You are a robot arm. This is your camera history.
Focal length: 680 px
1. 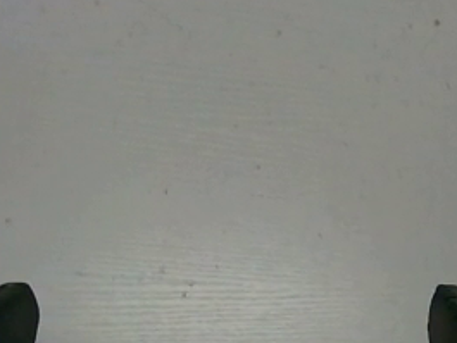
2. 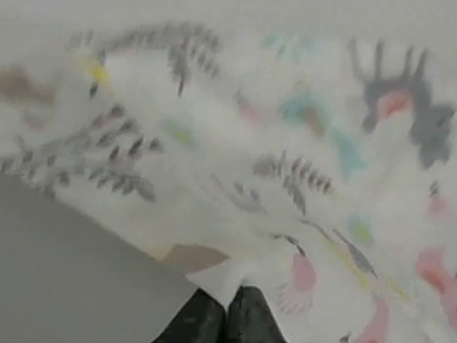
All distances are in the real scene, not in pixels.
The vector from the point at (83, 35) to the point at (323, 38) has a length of 16 centimetres.
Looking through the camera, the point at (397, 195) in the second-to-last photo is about 43 centimetres away.
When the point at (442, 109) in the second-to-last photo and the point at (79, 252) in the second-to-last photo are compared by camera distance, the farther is the point at (442, 109) in the second-to-last photo.
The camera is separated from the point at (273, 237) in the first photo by 39 centimetres.
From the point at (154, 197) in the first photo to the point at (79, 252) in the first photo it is 5 centimetres.
